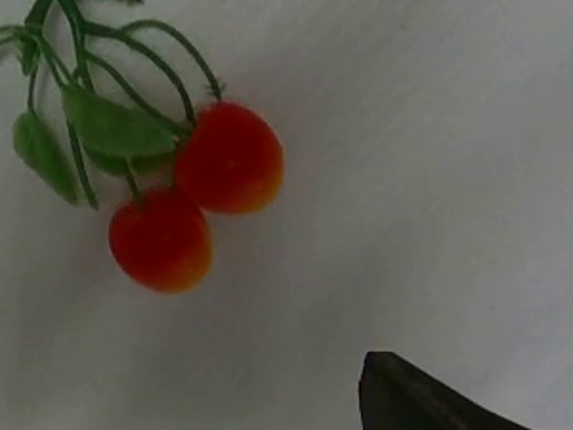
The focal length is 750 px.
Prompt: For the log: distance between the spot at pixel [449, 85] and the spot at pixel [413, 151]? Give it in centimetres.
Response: roughly 1.8 cm

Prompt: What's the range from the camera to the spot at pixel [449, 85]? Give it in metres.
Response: roughly 0.192 m

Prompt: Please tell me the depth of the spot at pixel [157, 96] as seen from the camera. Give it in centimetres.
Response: roughly 17.5 cm

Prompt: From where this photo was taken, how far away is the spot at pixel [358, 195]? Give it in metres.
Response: roughly 0.197 m

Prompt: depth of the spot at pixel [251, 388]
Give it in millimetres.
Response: roughly 213 mm

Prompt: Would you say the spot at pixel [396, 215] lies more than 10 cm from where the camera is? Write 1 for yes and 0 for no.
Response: 1

